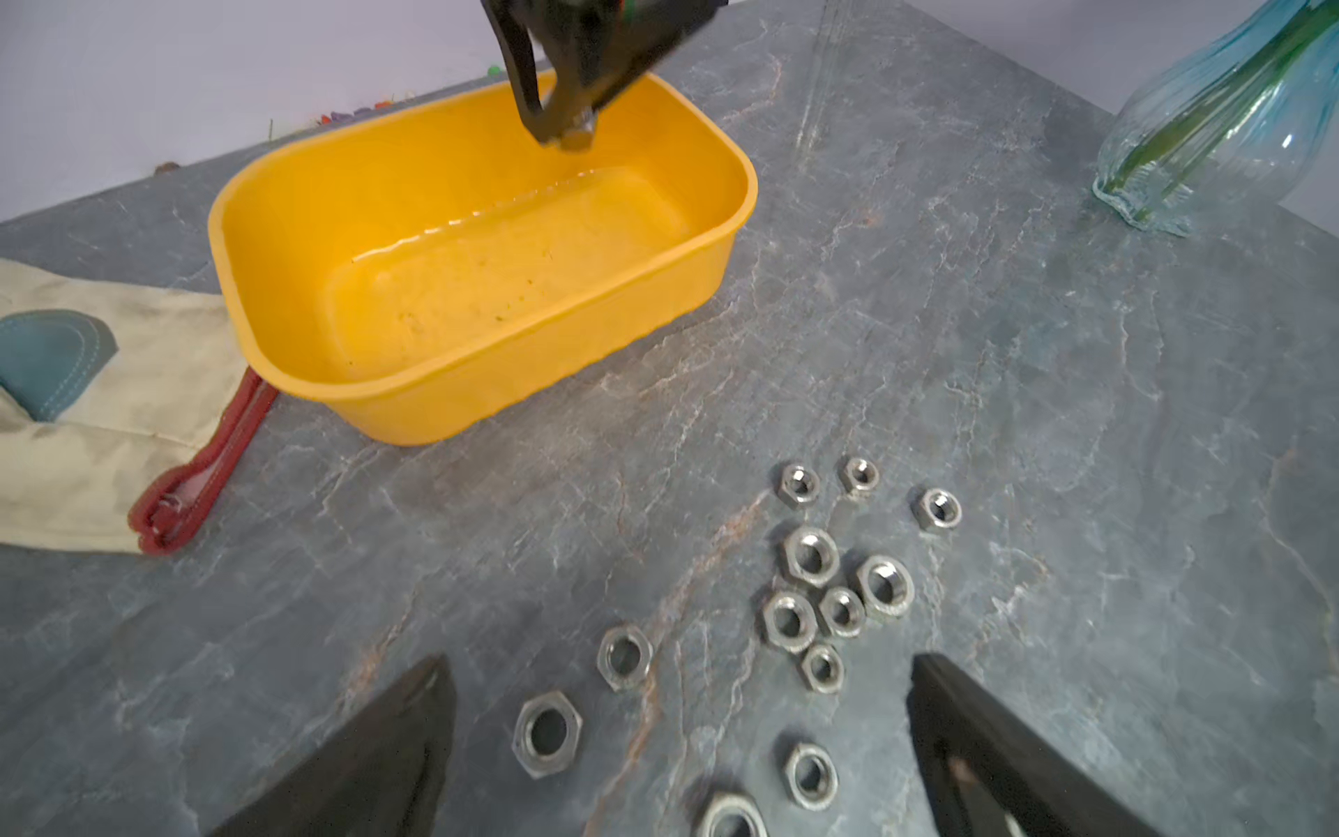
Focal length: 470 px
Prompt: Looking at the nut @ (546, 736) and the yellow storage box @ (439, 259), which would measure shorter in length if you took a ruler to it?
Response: The nut

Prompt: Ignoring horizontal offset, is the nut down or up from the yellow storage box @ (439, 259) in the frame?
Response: Down

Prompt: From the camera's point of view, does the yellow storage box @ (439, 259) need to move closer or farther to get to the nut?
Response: Closer

